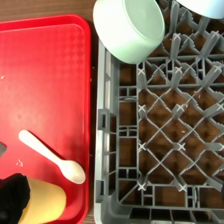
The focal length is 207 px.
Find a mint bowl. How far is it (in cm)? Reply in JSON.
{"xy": [129, 27], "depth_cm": 27.6}
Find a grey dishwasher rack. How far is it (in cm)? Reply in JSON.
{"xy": [177, 141], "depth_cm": 35.7}
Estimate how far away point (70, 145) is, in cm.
38.5
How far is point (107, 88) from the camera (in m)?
0.314
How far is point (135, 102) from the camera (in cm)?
37.6
